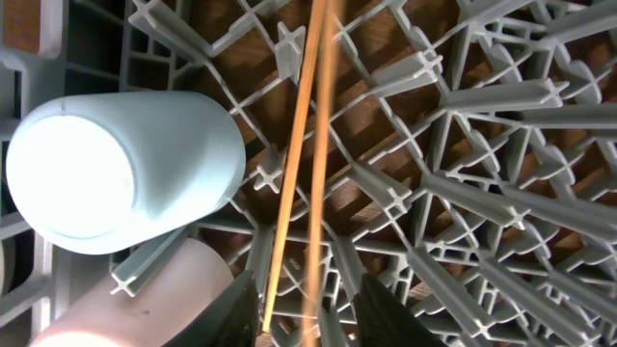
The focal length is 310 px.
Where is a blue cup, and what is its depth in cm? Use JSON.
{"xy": [117, 168], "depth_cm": 10.5}
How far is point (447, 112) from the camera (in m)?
0.199
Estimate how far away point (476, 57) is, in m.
0.205
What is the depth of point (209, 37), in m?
0.199
